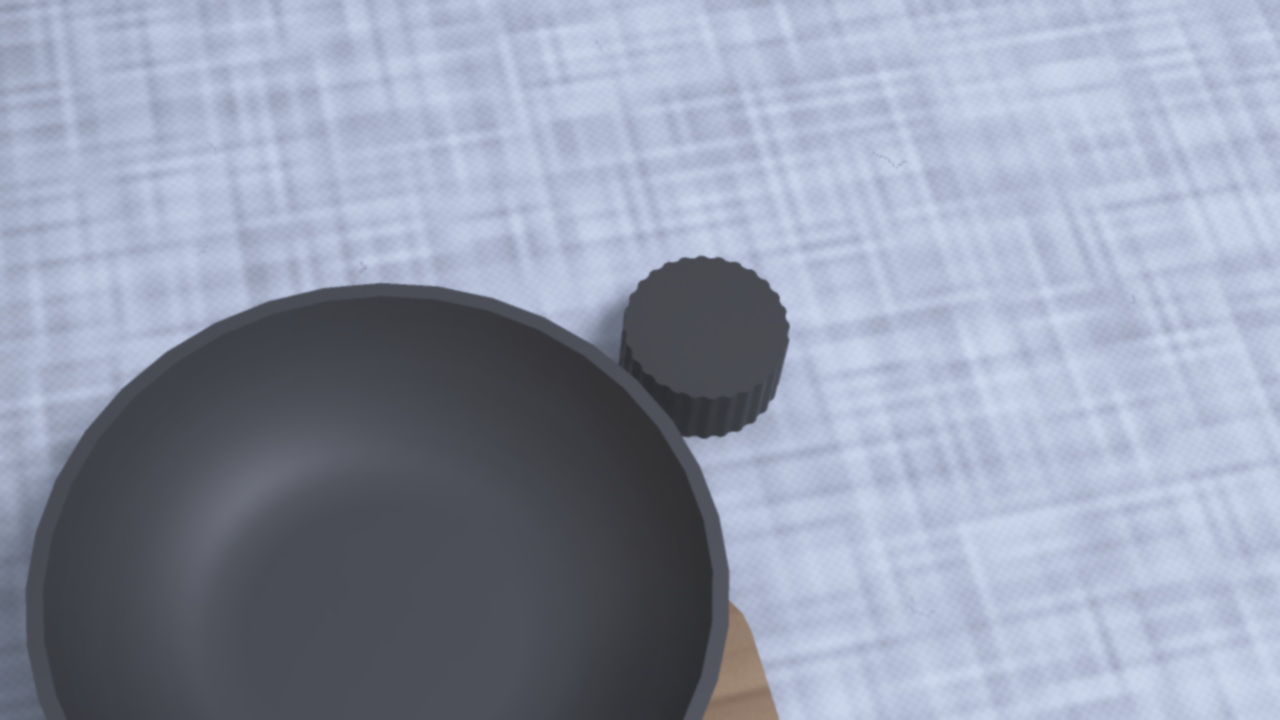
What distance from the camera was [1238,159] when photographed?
1.640ft

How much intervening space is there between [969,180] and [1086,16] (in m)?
0.06

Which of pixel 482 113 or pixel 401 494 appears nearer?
pixel 401 494

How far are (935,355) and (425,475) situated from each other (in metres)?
0.11

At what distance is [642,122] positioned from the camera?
0.49 m

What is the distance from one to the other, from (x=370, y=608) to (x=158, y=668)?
0.04 m

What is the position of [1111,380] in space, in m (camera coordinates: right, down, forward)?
(0.097, 0.004, 0.469)

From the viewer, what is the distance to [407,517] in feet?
1.43

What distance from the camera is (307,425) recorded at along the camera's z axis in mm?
437

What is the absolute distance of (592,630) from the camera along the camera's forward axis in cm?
42.3

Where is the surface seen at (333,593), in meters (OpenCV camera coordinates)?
(-0.057, 0.044, 0.426)

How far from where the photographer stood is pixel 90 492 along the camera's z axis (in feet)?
1.35

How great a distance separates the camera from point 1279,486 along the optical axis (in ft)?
1.51

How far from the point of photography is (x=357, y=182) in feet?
1.58

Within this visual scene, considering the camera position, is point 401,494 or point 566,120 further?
point 566,120

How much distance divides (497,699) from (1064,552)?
0.12 meters

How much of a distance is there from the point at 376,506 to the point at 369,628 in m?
0.03

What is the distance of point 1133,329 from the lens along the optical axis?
0.48 meters

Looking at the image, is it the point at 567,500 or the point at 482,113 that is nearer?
the point at 567,500

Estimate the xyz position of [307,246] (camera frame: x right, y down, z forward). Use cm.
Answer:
(-6.9, -2.4, 47.2)

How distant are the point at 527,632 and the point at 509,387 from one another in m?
0.05
